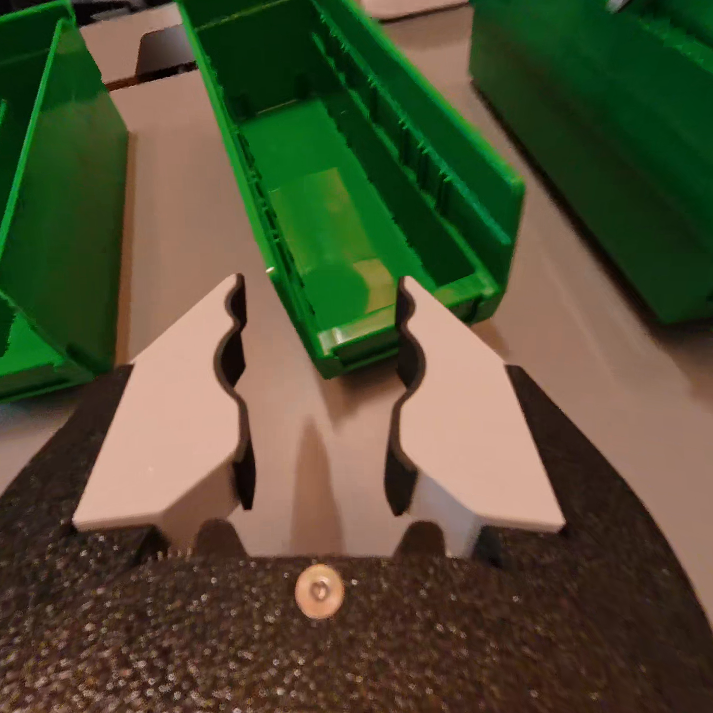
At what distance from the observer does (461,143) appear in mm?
170

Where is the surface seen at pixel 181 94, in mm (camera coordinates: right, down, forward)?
(-183, -271, 368)

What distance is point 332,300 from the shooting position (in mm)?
253

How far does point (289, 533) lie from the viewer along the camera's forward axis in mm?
202

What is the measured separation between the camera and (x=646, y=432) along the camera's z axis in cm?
21.1

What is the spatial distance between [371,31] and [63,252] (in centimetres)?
21.4

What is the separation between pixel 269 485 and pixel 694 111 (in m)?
0.249

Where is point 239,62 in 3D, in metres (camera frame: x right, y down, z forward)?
(-0.100, -0.248, 0.302)

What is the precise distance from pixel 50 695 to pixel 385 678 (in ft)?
0.117

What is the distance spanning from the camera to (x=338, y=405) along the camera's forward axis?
0.227 m

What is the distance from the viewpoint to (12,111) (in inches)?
11.97

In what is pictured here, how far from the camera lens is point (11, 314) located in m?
0.262

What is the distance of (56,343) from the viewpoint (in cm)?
18.3

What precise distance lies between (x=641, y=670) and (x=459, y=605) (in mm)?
22

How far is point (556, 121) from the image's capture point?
0.796ft

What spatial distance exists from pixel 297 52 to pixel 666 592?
392 mm

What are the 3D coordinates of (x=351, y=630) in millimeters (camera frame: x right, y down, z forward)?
(-1, 32, 50)
